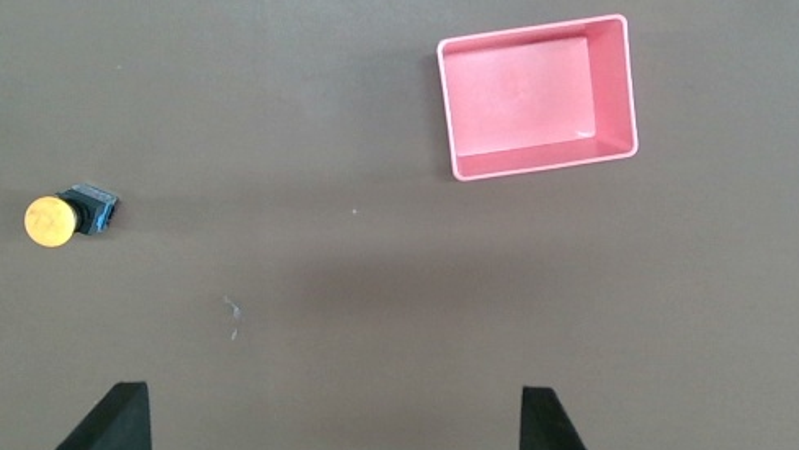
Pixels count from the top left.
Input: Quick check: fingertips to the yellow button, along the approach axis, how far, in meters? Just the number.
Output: 0.320
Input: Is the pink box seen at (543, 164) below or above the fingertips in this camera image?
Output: above
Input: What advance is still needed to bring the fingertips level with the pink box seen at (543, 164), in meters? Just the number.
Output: 0.342
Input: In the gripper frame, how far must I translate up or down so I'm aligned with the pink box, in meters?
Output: 0.027 up
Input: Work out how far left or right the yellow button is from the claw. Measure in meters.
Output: 0.240 left
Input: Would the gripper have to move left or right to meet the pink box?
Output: right
